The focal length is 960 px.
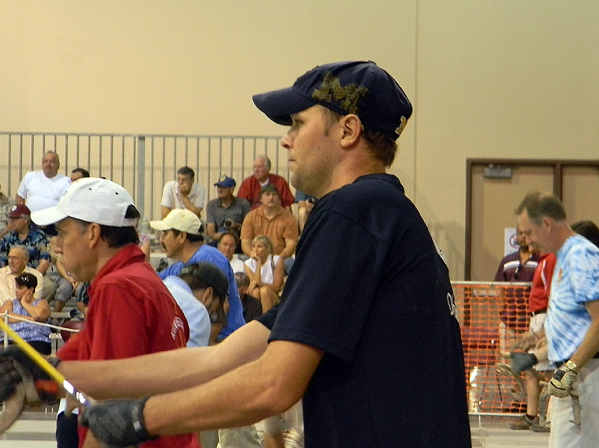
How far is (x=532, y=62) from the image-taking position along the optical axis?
15.4 metres

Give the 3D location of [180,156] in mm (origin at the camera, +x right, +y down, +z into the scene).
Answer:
(-1906, -1086, 15418)

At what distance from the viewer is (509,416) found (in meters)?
9.96

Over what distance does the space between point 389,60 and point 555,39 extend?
2669 millimetres

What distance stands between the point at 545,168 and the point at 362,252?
14058 mm

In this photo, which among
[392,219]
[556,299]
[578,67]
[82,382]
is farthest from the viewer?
[578,67]

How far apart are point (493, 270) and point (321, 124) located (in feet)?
44.7

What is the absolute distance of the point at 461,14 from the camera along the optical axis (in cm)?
1540

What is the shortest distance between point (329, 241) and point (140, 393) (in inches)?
36.1

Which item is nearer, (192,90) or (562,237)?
(562,237)

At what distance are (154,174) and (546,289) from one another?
7984mm

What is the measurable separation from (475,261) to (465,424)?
13.6 m

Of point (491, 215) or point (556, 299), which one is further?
point (491, 215)

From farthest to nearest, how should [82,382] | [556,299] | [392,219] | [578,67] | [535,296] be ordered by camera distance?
[578,67] → [535,296] → [556,299] → [82,382] → [392,219]

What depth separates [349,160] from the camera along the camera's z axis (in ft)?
7.00

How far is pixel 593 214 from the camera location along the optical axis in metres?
15.4

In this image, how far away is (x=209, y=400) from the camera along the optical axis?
1892 mm

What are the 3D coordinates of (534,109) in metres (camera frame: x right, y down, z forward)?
(3.75, -1.84, 15.33)

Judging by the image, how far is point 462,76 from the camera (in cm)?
1537

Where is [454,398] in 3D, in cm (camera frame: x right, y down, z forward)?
(33, 37, 204)

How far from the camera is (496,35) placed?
15374 millimetres

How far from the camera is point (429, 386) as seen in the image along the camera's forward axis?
77.5 inches
